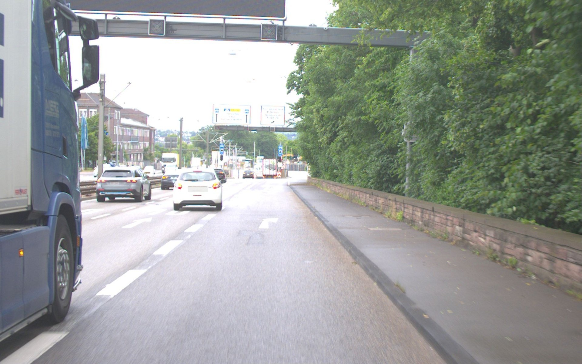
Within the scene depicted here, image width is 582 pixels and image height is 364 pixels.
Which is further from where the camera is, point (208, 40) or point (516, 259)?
point (208, 40)

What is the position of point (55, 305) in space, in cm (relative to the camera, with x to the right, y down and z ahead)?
(-214, 116, 954)

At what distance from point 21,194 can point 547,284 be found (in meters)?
7.30

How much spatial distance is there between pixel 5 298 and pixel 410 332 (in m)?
3.96

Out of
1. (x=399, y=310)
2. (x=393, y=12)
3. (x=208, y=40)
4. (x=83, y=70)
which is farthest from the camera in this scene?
(x=208, y=40)

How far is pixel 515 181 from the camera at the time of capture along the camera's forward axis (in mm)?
17564

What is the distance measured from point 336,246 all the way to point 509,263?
227 inches

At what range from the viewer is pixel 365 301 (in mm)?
12098

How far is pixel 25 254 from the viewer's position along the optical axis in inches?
328

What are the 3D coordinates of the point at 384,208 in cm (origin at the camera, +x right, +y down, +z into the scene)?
(313, 98, 3397)

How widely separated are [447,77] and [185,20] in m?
8.94

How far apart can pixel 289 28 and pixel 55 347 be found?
23.6m

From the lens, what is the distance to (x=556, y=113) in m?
16.8

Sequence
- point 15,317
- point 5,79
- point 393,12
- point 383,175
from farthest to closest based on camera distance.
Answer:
point 383,175 > point 393,12 > point 15,317 > point 5,79

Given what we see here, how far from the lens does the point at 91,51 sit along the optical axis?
32.9 ft

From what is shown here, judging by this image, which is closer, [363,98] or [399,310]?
[399,310]

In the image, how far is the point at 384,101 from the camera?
37.7 meters

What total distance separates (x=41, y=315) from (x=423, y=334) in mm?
3455

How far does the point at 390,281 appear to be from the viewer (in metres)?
13.9

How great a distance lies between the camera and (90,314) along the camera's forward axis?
1077 cm

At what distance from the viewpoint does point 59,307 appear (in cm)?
968

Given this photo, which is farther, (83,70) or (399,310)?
(399,310)

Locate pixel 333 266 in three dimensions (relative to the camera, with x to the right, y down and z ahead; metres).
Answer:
(0.70, 1.38, 16.28)
